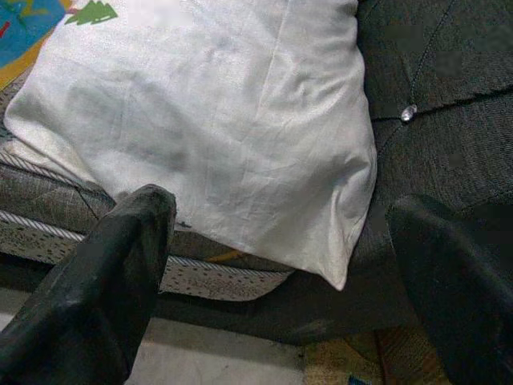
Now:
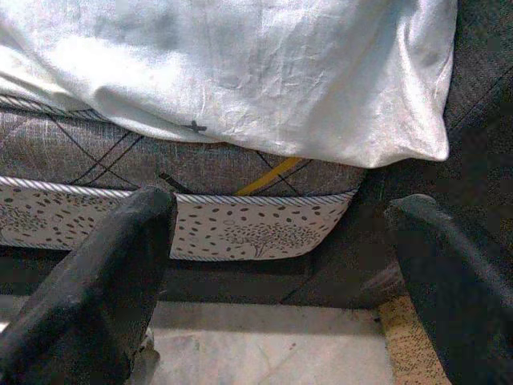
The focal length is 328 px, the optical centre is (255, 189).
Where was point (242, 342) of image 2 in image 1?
[182, 357]
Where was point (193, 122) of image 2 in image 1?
[183, 222]
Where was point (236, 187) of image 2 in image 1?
[203, 256]
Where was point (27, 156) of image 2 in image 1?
[51, 211]
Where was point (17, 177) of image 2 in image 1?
[36, 221]
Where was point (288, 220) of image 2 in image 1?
[239, 281]
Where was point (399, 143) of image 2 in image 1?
[319, 266]
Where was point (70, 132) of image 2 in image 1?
[89, 202]
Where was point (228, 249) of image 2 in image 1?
[188, 288]
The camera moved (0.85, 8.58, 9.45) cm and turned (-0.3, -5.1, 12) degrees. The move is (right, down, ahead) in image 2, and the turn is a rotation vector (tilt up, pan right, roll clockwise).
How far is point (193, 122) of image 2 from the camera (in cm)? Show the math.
Same point in image 1: (183, 222)
Lens distortion: small
With the camera's turn undone = (183, 222) rotated by (0.3, 5.1, -12) degrees = (221, 231)
Shift in y = 231 - 122 = 109 px
Pixels from centre = 231 - 189 = 42 px
Depth = (focal length · move down - pixels from centre · move ahead) / shift = (328 · 8.58 - 42 · 9.45) / 109 = (2814.24 - 396.9) / 109 = 2417.34 / 109 = 22.2 cm
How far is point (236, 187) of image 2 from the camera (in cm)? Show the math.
Same point in image 1: (203, 256)
Lens distortion: small
With the camera's turn undone = (203, 256) rotated by (0.3, 5.1, -12) degrees = (247, 260)
Shift in y = 260 - 187 = 73 px
Pixels from centre = 260 - 189 = 71 px
Depth = (focal length · move down - pixels from centre · move ahead) / shift = (328 · 8.58 - 71 · 9.45) / 73 = (2814.24 - 670.95) / 73 = 2143.29 / 73 = 29.4 cm
